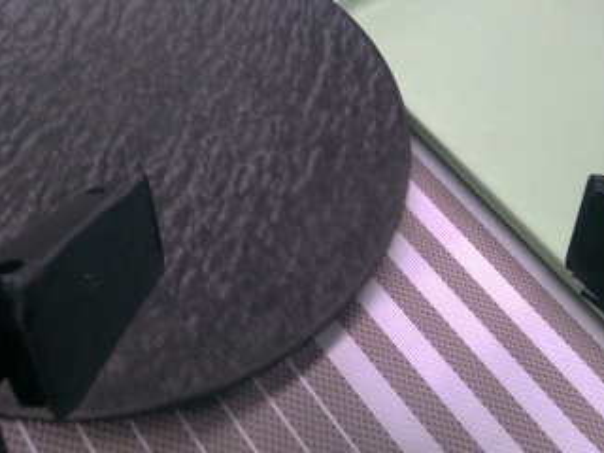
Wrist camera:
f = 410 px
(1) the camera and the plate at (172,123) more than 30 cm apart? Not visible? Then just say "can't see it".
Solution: Nope.
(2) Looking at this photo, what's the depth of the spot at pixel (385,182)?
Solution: 15.8 cm.
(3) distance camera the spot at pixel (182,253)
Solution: 15.4 cm.
